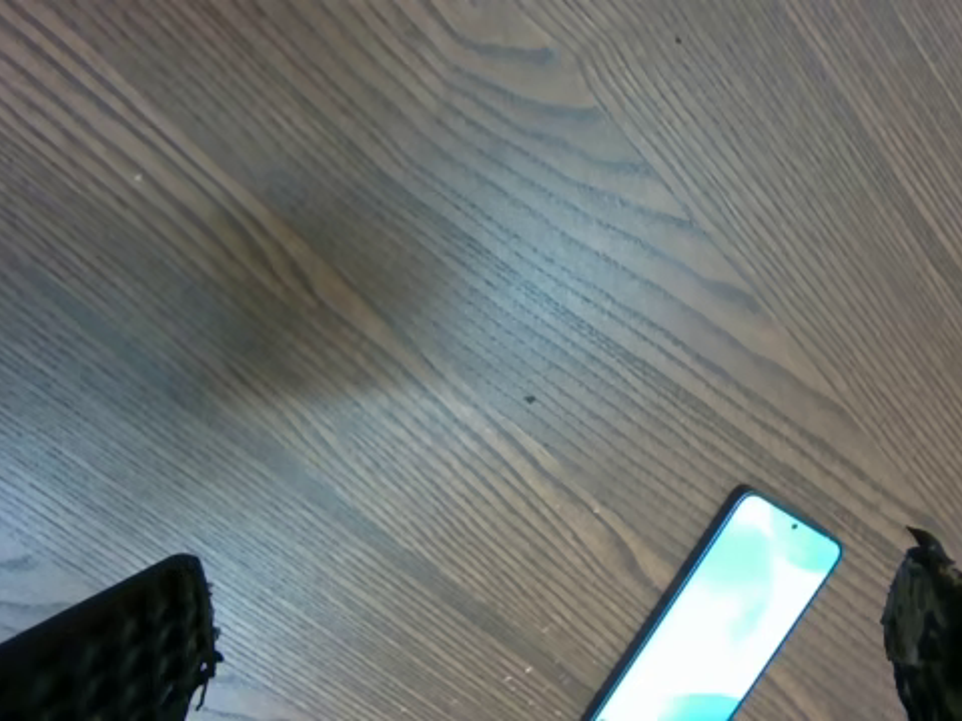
**How far in front of the end effector tip, along its axis, is the phone? Report lengths in mm. Digits only.**
182

**Left or right: which way must the jaws travel to line up with the phone?**
right

